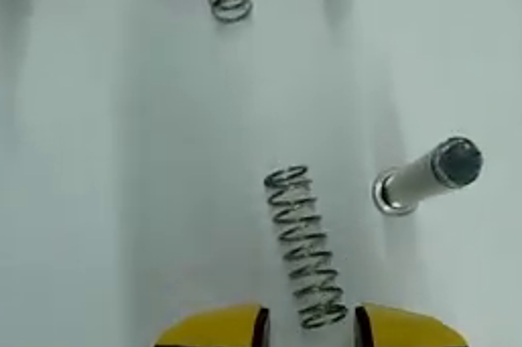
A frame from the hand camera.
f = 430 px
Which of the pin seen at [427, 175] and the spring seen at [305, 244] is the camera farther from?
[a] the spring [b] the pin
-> a
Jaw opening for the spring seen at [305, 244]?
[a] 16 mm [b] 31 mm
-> a
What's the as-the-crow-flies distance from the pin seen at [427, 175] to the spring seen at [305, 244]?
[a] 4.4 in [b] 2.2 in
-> b
